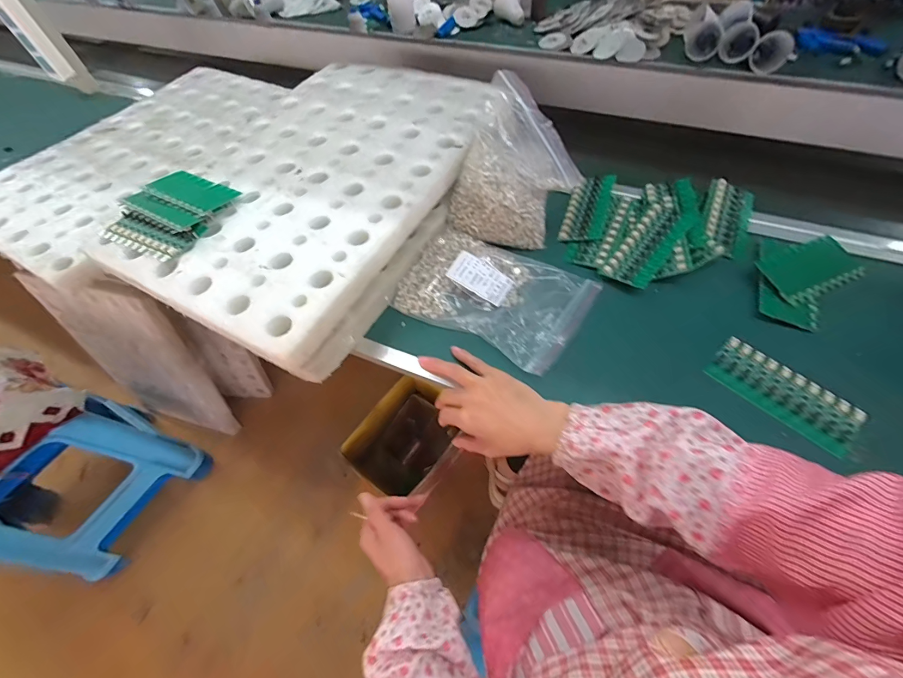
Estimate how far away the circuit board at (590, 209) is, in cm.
56.8
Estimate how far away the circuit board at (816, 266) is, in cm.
48.1
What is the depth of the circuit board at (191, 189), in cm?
51.5
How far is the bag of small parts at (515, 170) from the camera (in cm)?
50.2
